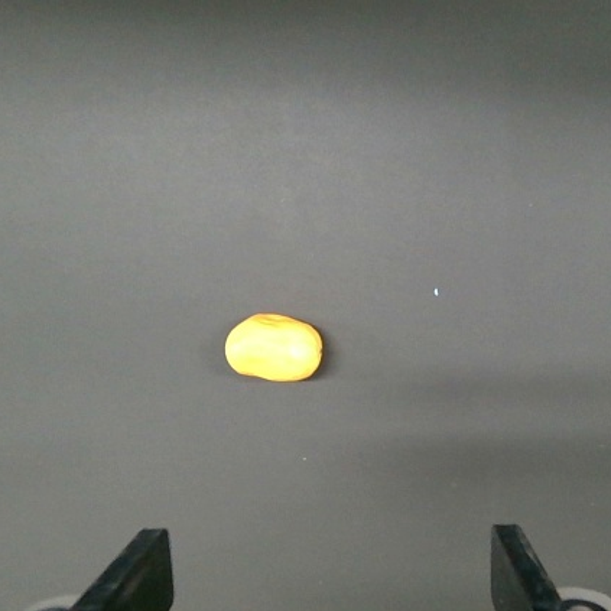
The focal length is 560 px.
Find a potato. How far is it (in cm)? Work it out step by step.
Location: (272, 347)
Edge pixels: (226, 347), (321, 347)
Span in the image = 321 - 226 = 95 px
Physical span ≈ 9.1 cm
Distance from the camera = focal length × physical span / span in the image = 560 × 9.1 / 95 = 53.6 cm
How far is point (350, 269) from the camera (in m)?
0.55
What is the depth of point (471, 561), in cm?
60.7
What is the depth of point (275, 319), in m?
0.53
